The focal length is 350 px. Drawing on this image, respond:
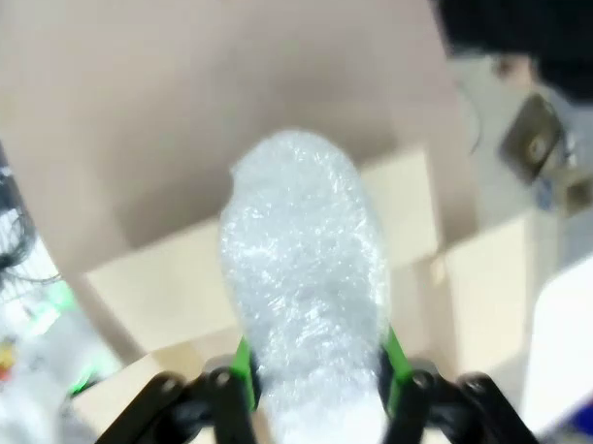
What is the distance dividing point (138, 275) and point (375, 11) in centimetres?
39.0

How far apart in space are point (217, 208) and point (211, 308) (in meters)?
0.133

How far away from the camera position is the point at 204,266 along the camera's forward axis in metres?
0.310

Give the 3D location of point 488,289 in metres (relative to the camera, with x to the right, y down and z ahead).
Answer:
(0.228, 0.078, 0.368)

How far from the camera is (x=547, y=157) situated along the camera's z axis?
136.7cm

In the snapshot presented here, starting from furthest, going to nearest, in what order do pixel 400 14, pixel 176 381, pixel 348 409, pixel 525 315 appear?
1. pixel 525 315
2. pixel 400 14
3. pixel 348 409
4. pixel 176 381

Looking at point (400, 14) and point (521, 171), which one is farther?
point (521, 171)

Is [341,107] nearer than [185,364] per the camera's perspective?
Yes

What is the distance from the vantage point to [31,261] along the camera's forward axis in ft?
1.837

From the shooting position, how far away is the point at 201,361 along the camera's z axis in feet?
1.565

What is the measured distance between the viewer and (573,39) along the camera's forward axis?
293mm

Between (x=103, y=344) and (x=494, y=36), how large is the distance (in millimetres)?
904

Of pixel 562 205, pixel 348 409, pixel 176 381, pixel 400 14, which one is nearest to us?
pixel 176 381

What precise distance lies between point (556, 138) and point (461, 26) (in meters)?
1.301

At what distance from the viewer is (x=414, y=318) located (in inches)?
19.56

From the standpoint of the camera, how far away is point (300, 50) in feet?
1.208

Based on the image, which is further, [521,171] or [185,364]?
[521,171]

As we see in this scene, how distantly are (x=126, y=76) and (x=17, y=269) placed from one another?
1.645 ft

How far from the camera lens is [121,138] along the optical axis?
378 mm

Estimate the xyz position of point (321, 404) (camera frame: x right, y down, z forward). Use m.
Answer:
(0.009, 0.068, 0.118)

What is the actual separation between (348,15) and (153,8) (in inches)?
8.98

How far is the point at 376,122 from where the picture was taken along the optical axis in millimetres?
403

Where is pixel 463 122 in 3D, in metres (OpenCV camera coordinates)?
(0.218, -0.132, 0.412)
